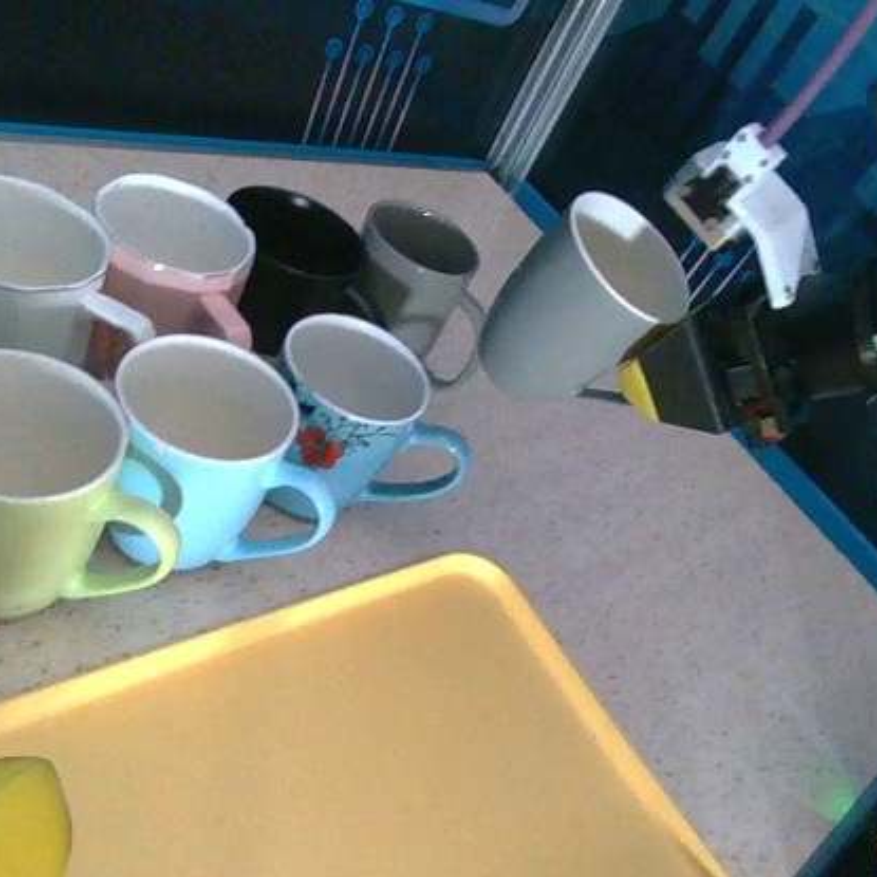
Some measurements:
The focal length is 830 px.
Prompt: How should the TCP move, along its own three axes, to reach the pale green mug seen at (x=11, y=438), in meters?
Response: left by 0.197 m; down by 0.060 m; forward by 0.252 m

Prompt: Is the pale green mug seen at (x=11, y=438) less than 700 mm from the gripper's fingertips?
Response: yes

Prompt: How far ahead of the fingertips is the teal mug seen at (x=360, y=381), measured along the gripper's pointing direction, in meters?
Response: 0.383 m

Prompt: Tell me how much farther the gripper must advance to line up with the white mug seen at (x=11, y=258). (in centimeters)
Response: 33.8 cm

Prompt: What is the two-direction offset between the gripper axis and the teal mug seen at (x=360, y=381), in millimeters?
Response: left by 66 mm; down by 78 mm

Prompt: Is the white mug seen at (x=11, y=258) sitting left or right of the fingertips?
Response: left

